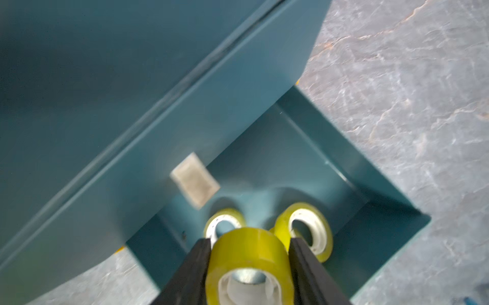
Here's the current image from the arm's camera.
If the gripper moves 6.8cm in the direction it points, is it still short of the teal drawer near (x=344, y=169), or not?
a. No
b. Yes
b
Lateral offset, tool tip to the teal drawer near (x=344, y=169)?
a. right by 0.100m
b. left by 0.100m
a
